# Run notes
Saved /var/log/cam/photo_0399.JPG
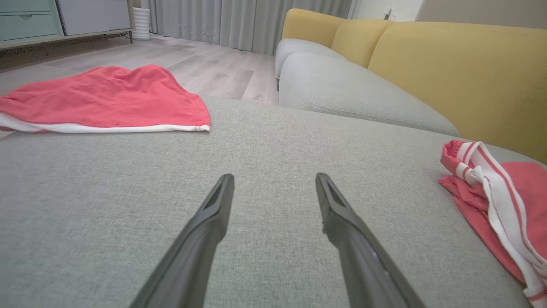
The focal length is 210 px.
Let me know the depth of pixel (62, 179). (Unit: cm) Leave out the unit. 18.5
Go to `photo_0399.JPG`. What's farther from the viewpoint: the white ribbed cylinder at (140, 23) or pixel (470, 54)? white ribbed cylinder at (140, 23)
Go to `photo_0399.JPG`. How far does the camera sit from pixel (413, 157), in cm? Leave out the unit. 31.1
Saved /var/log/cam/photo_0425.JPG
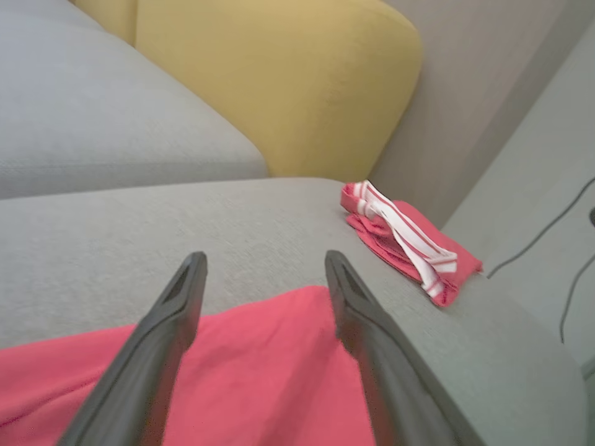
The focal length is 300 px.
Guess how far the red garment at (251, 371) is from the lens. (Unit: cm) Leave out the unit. 15.2
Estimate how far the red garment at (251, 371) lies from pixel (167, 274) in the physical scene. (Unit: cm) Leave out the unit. 12.3
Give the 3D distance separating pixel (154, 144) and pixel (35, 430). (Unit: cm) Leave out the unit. 48.3
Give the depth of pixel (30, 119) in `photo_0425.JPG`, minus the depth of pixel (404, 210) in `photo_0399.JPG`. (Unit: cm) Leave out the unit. 19.5
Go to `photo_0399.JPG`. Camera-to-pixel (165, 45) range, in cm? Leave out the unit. 267.0
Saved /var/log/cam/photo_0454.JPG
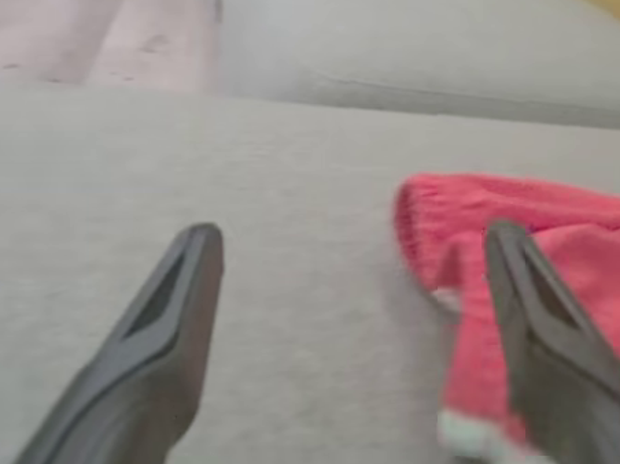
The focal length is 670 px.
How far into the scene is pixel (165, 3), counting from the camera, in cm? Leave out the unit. 188.5
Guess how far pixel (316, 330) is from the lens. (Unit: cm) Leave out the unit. 24.6
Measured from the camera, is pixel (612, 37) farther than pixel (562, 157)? Yes.
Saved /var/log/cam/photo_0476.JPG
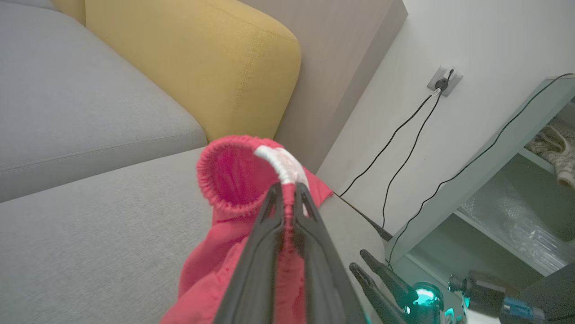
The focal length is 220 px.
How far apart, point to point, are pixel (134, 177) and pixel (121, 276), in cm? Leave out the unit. 19.9
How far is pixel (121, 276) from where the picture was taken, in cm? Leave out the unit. 26.3
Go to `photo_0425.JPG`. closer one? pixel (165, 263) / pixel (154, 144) pixel (165, 263)
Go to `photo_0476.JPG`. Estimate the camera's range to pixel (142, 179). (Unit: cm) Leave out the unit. 40.1
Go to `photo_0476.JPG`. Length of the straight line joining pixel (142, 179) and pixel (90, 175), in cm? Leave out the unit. 17.8
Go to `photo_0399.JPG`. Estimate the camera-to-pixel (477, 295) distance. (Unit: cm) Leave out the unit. 15.8
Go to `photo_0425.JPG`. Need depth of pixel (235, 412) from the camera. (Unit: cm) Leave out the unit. 13.7
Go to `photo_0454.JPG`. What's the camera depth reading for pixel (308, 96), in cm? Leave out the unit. 62.8
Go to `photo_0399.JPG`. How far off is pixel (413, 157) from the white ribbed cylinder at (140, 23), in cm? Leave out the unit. 353.7
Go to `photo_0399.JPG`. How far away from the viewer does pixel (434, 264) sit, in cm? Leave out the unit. 17.3
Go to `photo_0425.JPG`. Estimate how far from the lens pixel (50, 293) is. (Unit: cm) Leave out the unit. 18.3
